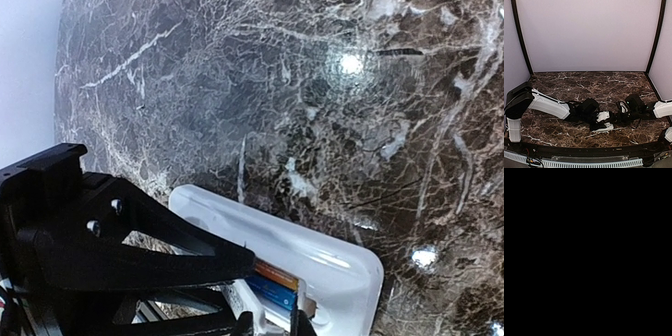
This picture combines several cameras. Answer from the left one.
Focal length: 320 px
Measured along the approach axis, the fingertips are short of the orange battery @ (x=278, y=274) by 3.6 cm.
Projected onto the approach axis, the distance from the fingertips to the white remote control @ (x=330, y=264) comes to 2.6 cm.
The estimated depth of the blue battery @ (x=272, y=292) from the camera is 13.2 cm.
